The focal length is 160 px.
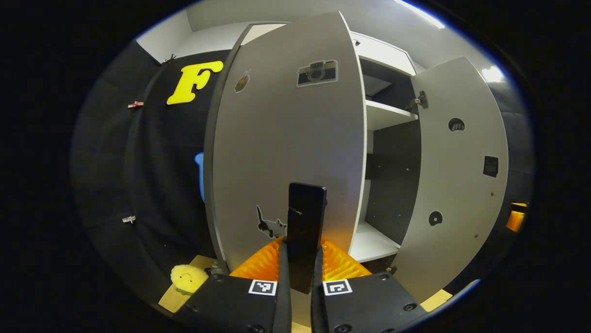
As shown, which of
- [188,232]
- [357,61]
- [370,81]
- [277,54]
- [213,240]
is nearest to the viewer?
[357,61]

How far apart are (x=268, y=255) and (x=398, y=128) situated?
534mm

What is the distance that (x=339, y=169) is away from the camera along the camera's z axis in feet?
0.465

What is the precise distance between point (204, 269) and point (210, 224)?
1.885 ft

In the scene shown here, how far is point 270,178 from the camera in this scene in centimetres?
18.6

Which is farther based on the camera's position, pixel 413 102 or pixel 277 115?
pixel 413 102

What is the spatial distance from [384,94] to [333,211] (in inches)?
22.89

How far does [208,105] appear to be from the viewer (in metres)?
0.600

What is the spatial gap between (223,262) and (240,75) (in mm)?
455

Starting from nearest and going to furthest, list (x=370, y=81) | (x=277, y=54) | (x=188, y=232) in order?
1. (x=277, y=54)
2. (x=370, y=81)
3. (x=188, y=232)

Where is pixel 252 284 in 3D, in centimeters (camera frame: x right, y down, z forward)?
(-2.4, 7.3, 6.0)

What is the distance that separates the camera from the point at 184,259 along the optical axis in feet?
1.994

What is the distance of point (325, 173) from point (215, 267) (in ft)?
1.833

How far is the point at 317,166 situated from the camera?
15.4cm

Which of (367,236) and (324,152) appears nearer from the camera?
(324,152)

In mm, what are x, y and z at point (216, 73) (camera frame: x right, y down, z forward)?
(-412, -547, 591)

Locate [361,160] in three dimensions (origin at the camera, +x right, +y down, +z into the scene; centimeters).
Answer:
(5.9, -0.7, 13.1)

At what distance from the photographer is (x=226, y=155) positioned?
0.771ft

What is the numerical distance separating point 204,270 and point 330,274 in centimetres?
79.5

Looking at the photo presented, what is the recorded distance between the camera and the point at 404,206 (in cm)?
37.3

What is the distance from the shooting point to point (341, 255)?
0.317ft

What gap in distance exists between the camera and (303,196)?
0.114 m

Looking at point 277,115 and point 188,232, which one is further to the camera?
point 188,232
